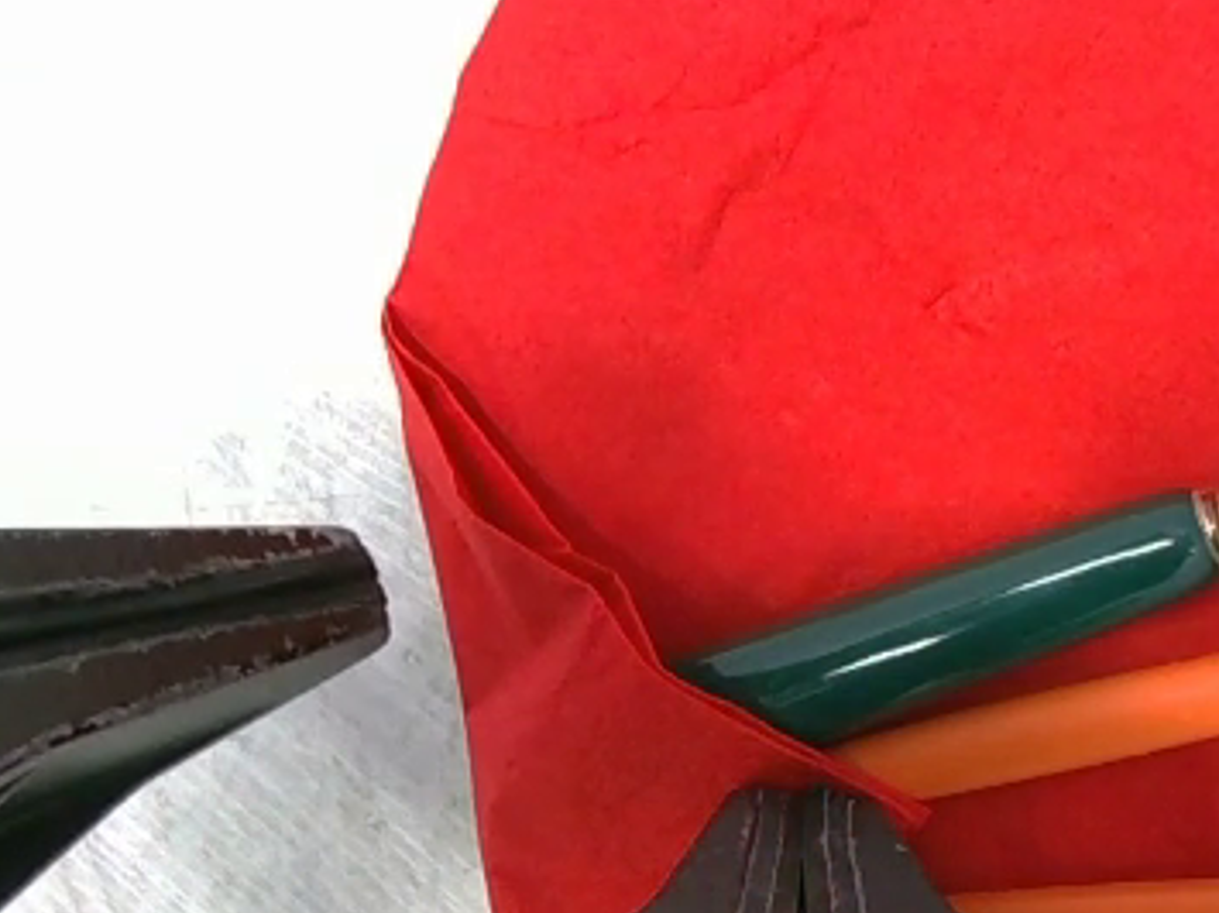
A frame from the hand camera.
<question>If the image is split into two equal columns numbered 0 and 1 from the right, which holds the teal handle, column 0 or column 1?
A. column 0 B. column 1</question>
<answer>A. column 0</answer>
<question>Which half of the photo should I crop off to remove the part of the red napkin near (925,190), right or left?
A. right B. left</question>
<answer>A. right</answer>
